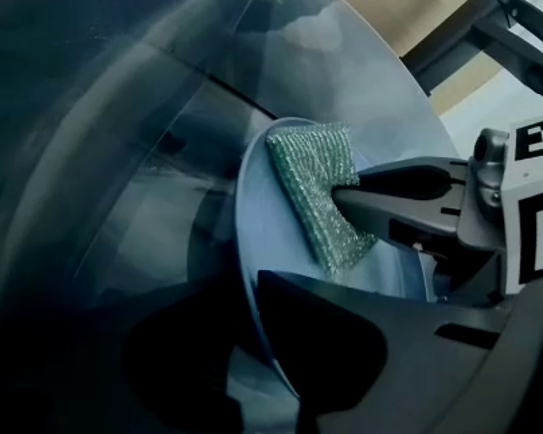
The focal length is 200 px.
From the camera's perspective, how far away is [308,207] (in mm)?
157

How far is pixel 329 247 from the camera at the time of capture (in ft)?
0.545

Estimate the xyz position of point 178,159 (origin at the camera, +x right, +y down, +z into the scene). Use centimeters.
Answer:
(-6.1, -3.7, 12.0)

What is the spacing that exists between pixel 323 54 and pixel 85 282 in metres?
0.227

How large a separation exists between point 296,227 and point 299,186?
32mm

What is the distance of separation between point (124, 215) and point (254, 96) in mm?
169

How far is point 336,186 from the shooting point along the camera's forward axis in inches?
6.84

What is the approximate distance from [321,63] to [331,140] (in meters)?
0.072

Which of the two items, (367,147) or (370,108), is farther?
(367,147)

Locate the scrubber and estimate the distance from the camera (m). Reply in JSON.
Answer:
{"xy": [317, 191], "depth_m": 0.164}

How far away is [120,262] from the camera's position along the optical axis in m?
0.082

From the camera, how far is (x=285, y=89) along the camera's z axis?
175 mm

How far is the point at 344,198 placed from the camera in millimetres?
162

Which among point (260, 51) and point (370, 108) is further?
point (370, 108)

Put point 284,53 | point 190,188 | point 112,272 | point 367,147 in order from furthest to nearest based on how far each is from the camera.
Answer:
point 367,147 → point 284,53 → point 190,188 → point 112,272

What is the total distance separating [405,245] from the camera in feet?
0.462

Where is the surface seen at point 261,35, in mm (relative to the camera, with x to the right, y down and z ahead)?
(-4, -152, 130)

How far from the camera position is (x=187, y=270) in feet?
0.339
